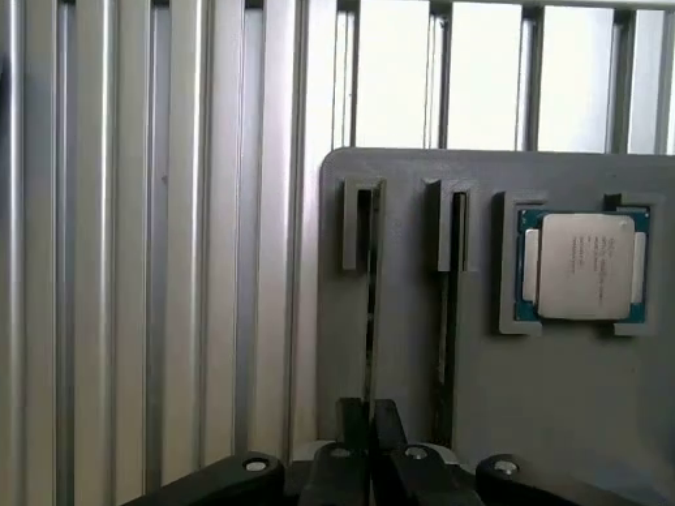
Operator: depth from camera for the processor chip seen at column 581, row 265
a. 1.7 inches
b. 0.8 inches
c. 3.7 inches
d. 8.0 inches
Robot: d. 8.0 inches
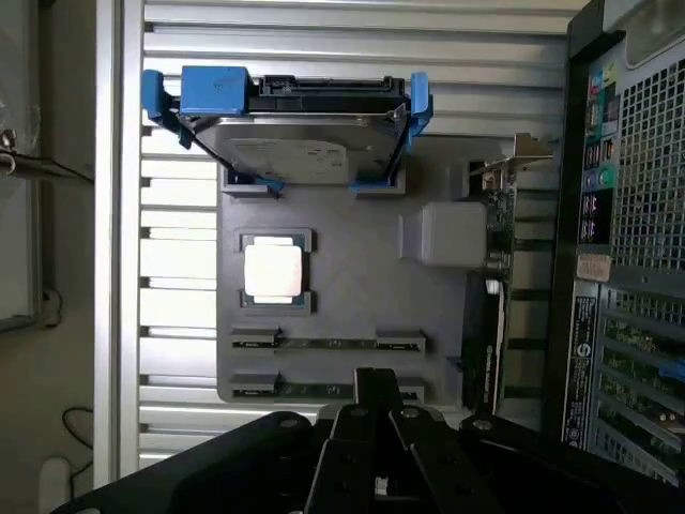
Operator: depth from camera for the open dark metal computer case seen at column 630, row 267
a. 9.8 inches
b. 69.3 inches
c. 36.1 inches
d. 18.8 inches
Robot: a. 9.8 inches
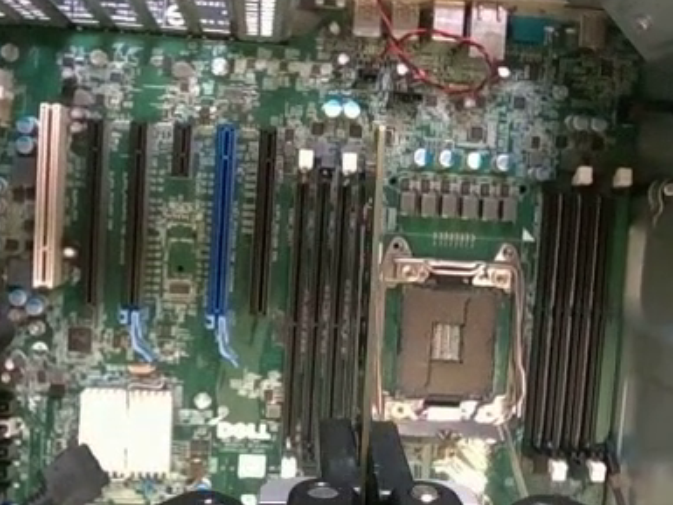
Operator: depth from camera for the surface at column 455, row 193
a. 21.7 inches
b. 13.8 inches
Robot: b. 13.8 inches
